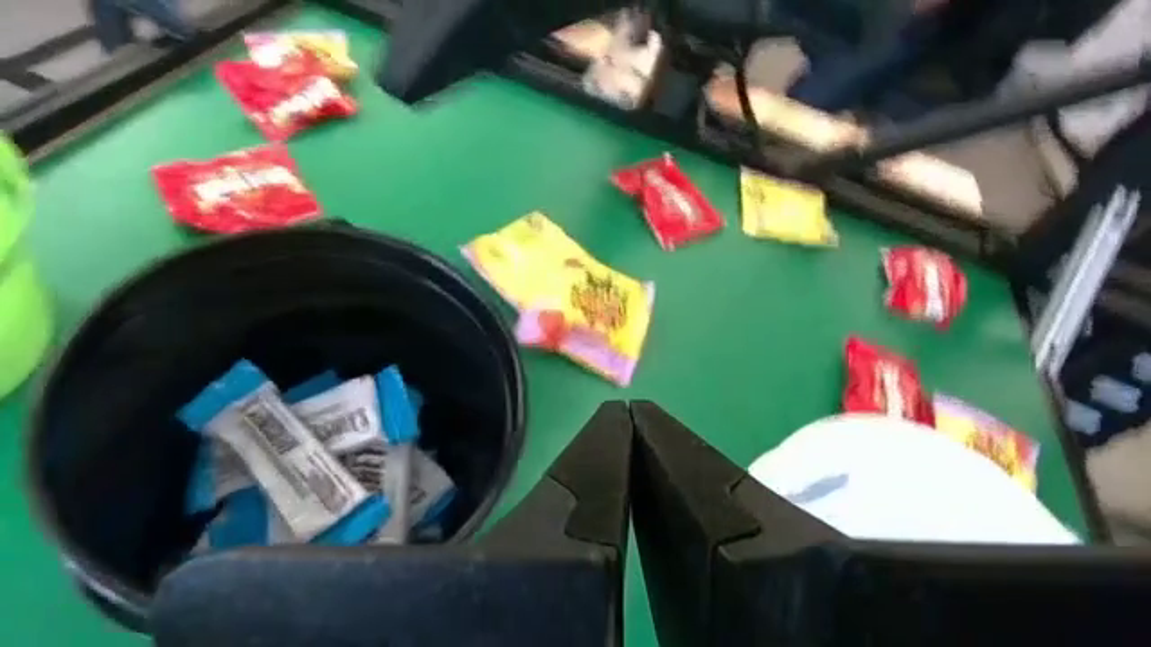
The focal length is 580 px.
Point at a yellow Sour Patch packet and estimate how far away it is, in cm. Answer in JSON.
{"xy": [781, 205], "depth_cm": 51.4}
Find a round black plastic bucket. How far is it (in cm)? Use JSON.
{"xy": [310, 299], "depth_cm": 24.8}
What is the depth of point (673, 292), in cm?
42.5
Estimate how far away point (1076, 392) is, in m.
0.603
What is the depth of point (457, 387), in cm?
26.1
